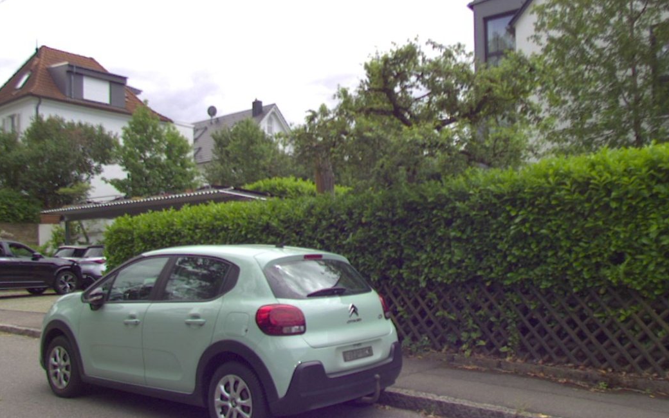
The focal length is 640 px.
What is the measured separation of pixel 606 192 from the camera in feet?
21.0

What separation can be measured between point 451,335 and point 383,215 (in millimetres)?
1720

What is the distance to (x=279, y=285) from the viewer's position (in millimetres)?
4948

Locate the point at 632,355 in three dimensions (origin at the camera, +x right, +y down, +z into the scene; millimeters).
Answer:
(2814, 1345, 6024)

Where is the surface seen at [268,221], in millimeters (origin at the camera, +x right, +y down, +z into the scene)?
(-958, 183, 9361)

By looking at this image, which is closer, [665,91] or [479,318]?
[479,318]

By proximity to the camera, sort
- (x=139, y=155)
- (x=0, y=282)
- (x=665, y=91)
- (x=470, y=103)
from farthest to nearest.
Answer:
1. (x=139, y=155)
2. (x=0, y=282)
3. (x=665, y=91)
4. (x=470, y=103)

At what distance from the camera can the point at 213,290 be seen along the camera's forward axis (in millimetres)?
5507

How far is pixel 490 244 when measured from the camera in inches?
279

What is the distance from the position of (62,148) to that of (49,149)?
67 centimetres

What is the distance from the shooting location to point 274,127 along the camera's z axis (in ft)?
190

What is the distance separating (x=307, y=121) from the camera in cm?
966

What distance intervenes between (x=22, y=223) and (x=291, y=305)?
28194 mm

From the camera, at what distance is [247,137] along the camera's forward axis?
3805cm

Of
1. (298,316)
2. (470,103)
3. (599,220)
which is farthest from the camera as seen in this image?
(470,103)

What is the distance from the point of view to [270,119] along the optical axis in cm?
5750

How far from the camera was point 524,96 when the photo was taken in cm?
923

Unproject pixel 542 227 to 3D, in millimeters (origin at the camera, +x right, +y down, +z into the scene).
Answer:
(2203, 199, 6803)

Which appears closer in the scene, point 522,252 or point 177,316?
point 177,316

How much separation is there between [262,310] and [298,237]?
4.39m

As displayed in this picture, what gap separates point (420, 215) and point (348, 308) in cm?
310

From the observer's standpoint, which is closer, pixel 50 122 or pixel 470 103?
pixel 470 103

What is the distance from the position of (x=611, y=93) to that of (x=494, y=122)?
602 cm
